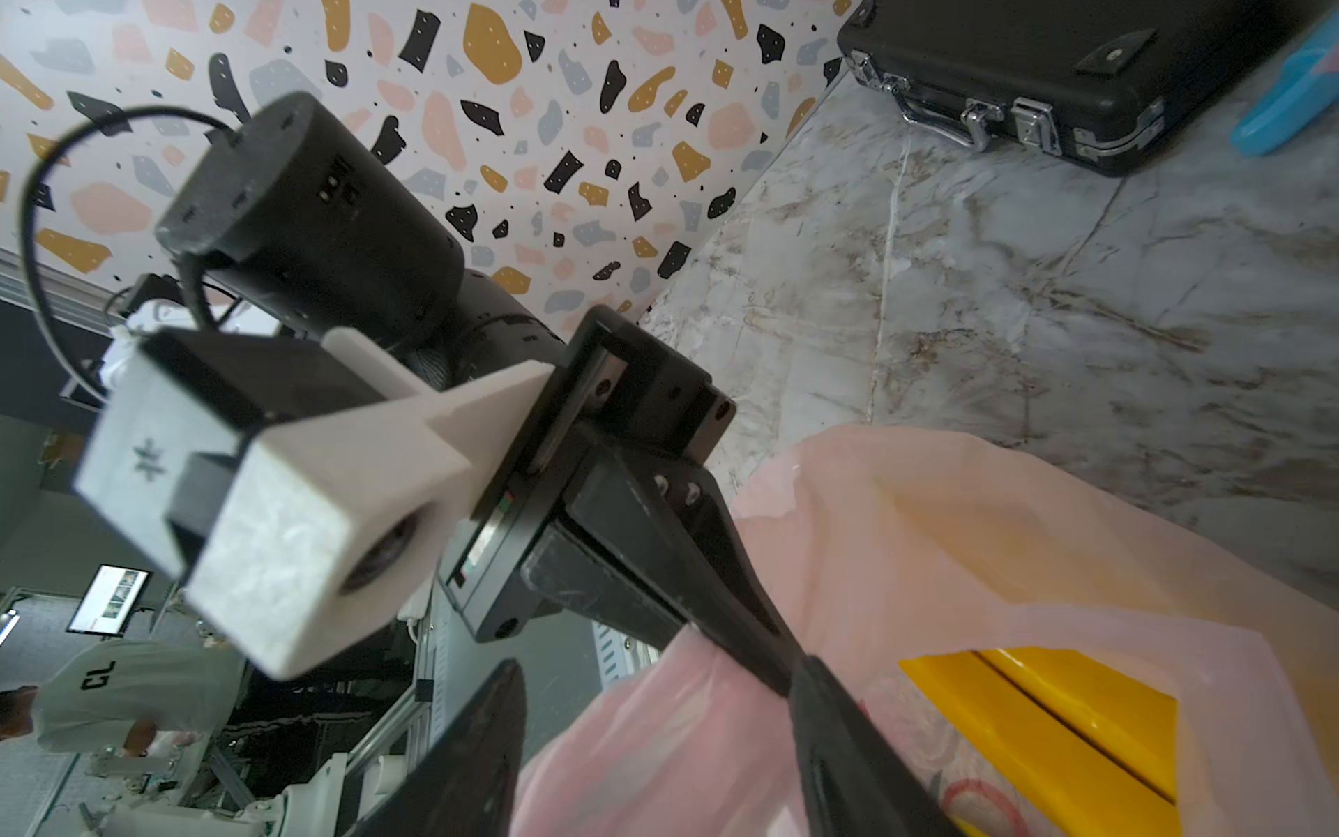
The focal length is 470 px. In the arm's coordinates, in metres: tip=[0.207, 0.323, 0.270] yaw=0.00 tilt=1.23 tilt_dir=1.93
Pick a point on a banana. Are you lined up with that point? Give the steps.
Banana: pixel (1019, 729)
Going straight down, the gripper lands at: (978, 737)
Offset right in the image ≈ 0.017 m
Offset up in the image ≈ 0.003 m
Image right, in the arm's axes = (cos(yaw), sin(yaw)) = (cos(0.00), sin(0.00)) = (1.000, 0.000)
Image up, in the arm's axes = (-sin(yaw), cos(yaw)) = (0.000, 1.000)
Move = offset right × image right + offset up × image up = 0.017 × (1.000, 0.000) + 0.003 × (0.000, 1.000) = (0.017, 0.003) m
Goal = tip + move = (0.207, 0.323) + (0.017, 0.003) = (0.224, 0.326) m
Length of the move = √(0.017² + 0.003²) = 0.017 m
Lined up (within 0.02 m)? 0.017 < 0.02, so yes
